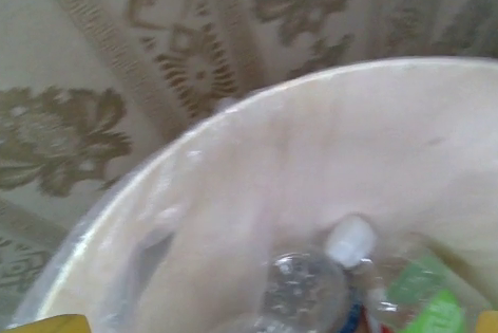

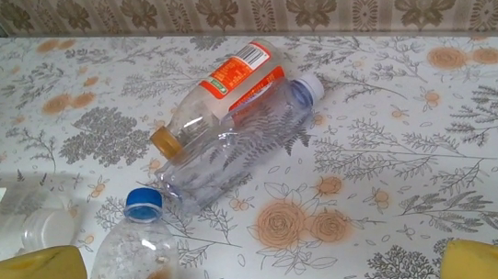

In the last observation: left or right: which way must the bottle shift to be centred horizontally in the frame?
right

